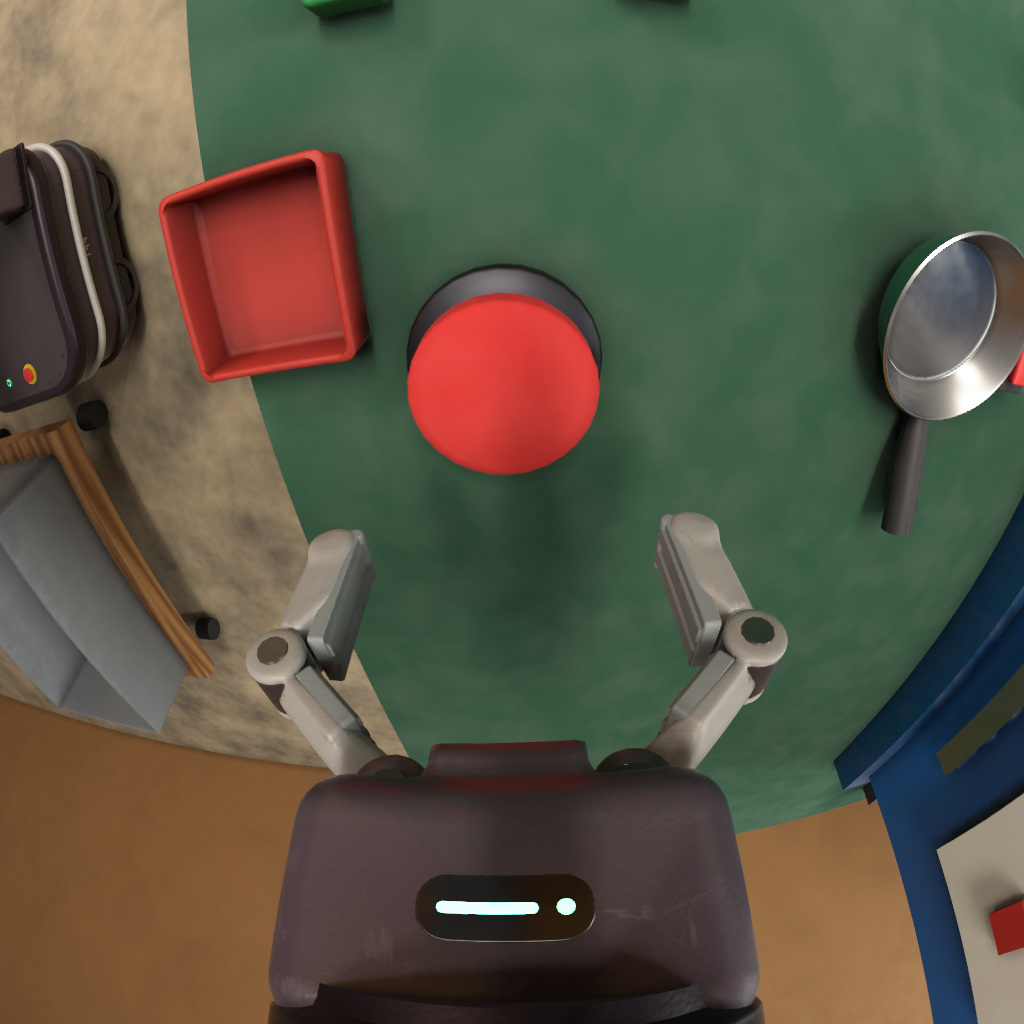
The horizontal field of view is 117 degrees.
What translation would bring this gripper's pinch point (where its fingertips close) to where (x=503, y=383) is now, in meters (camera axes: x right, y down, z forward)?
(-0.003, -0.056, 0.063)

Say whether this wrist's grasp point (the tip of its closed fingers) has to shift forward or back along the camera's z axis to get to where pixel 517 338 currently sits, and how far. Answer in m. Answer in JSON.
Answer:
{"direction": "forward", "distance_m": 0.053}

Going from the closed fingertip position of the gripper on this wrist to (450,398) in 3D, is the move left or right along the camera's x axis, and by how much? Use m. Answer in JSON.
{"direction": "left", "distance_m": 0.024}

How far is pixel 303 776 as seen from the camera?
2.270 metres

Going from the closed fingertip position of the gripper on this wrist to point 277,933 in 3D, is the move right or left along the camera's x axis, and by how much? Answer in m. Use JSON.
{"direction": "left", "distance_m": 0.027}

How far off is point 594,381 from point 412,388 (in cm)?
7.0

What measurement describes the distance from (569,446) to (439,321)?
0.073 m

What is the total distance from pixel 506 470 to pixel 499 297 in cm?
7.2

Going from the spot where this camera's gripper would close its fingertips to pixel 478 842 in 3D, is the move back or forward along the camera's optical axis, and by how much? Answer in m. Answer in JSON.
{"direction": "back", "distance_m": 0.072}

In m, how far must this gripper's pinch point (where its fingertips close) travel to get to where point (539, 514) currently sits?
0.162

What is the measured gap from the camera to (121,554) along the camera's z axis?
1.071m

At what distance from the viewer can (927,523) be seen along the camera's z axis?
288 mm

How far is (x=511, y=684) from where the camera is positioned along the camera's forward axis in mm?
387

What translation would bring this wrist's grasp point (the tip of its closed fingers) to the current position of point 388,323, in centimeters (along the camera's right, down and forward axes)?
(-5.6, -9.4, 9.3)

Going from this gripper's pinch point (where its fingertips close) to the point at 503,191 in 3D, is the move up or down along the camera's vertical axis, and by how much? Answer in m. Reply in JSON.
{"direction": "up", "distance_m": 0.140}

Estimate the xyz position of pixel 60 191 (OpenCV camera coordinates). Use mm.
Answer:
(-873, -620, 538)

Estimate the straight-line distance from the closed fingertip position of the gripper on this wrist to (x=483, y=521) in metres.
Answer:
0.165

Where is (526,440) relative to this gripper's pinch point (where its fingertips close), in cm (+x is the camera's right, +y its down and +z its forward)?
(0.6, -3.6, 7.9)

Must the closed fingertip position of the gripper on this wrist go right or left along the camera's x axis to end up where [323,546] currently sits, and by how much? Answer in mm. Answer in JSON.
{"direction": "left", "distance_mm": 43}

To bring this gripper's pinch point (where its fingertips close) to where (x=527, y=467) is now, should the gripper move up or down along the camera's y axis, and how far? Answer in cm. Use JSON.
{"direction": "up", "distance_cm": 2.6}
